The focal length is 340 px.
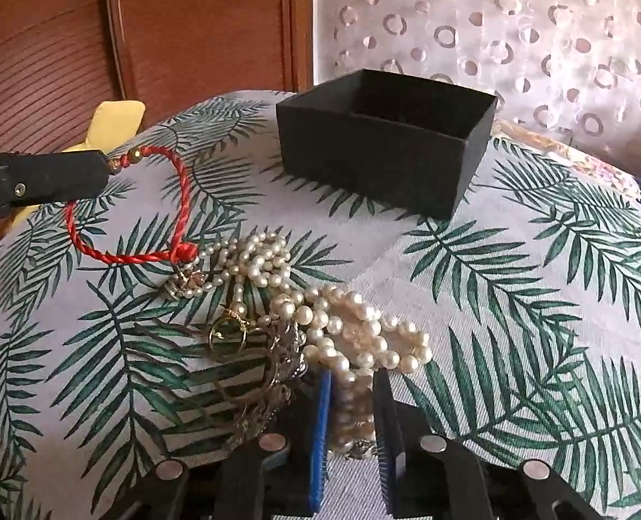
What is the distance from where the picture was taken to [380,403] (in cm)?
9.1

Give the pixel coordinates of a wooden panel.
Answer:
(164, 27)

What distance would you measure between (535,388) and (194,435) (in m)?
0.14

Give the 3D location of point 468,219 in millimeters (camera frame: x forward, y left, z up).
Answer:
(198, -93, 28)

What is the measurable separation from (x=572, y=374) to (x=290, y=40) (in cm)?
143.4

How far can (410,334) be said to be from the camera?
0.14m

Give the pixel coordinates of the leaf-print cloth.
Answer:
(544, 310)

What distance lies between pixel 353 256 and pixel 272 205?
0.239 ft

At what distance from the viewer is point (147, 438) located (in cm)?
11.2

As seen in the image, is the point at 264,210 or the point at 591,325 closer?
the point at 591,325

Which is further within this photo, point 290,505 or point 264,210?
point 264,210

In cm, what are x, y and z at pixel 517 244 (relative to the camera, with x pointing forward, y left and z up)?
(17.9, -11.9, 1.2)

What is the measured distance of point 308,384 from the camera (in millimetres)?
111

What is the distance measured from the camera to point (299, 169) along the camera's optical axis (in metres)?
0.24

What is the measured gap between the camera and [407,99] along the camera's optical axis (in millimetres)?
270

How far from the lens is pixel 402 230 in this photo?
0.629ft

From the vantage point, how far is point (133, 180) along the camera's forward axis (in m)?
0.28

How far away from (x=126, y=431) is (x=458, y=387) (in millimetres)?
144

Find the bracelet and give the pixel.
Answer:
(184, 202)

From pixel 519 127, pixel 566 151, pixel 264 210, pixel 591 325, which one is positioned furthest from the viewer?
pixel 519 127
